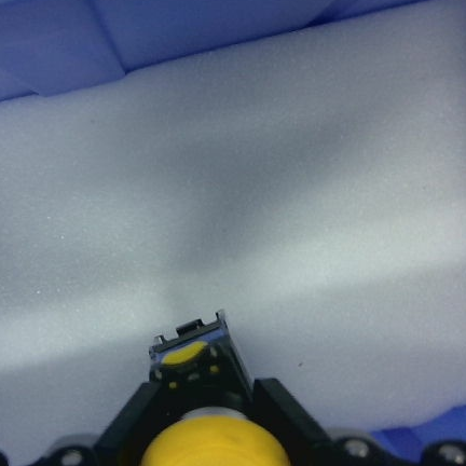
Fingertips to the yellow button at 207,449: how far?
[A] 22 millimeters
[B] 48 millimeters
[B]
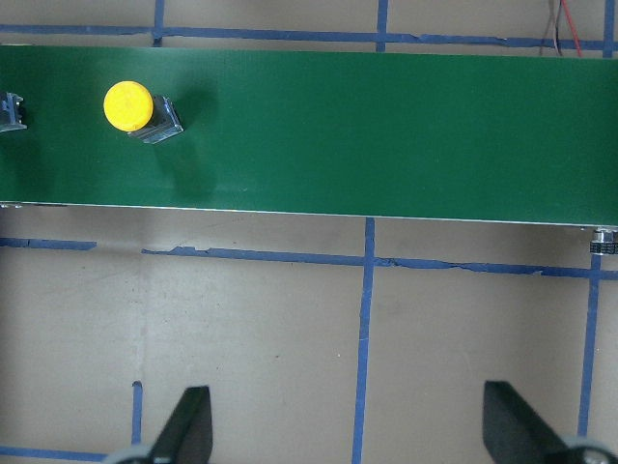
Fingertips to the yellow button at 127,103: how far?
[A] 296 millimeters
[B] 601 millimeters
[A]
